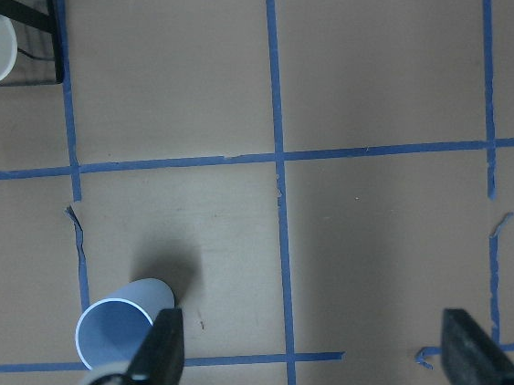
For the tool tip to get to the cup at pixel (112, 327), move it nineteen centimetres left, fifteen centimetres down and twenty-eight centimetres forward.
